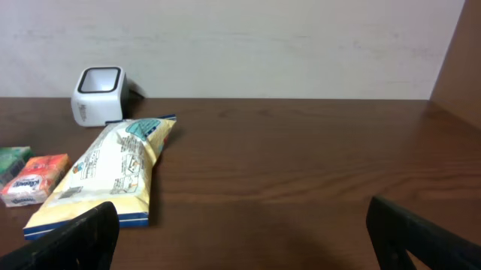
Prompt: To crop this photo so the white printed packet at pixel (109, 175) is cut out but the green packet at pixel (16, 156) stays in, which side should be trimmed: right or left?
Response: right

Prompt: In a photo editor, should I drag the green packet at pixel (16, 156) right or left to bring it horizontally closer to the white printed packet at pixel (109, 175)?
Response: right

